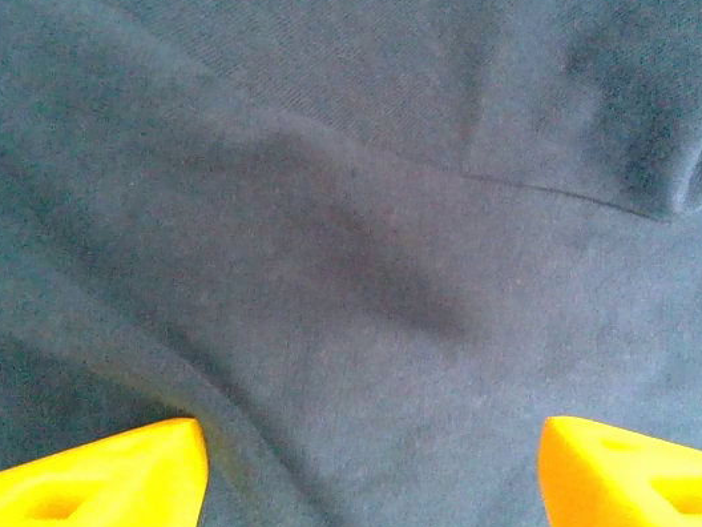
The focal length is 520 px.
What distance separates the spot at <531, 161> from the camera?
12.1cm.

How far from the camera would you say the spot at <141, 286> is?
9.1cm.

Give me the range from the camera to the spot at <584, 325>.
13.1cm.

